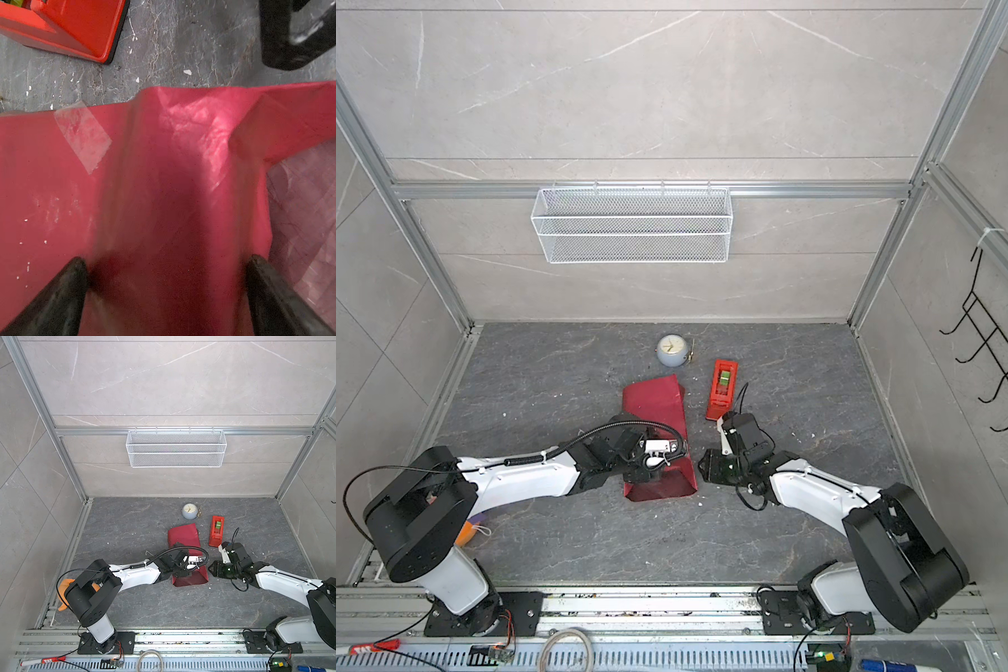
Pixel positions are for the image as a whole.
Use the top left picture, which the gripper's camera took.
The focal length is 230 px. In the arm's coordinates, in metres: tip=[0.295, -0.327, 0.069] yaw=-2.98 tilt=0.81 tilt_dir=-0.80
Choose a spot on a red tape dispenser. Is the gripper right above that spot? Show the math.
Red tape dispenser: at (46, 3)
Spot straight below the gripper: (165, 275)
Gap right in the image ≈ -0.085 m
Gap up in the image ≈ 0.148 m
Image right, in the arm's axes = (cos(yaw), sin(yaw)) = (cos(-2.98), sin(-2.98)) = (-0.987, -0.161)
Image up, in the arm's axes = (-sin(yaw), cos(yaw)) = (0.161, -0.987)
Move = gap right × image right + gap up × image up = -0.085 × (-0.987, -0.161) + 0.148 × (0.161, -0.987) = (0.108, -0.132) m
New position = tip + move = (0.295, -0.327) + (0.108, -0.132) = (0.403, -0.459) m
Length of the move = √(0.108² + (-0.132)²) = 0.171 m
Lined up (within 0.02 m)? 0.171 ≥ 0.02, so no
